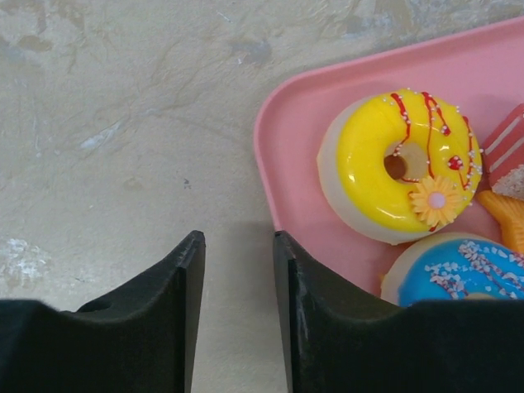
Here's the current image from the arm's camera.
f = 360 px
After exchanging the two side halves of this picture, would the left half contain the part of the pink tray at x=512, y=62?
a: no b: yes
b
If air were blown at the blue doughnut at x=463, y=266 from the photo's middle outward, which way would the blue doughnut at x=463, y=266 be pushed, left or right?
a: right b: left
a
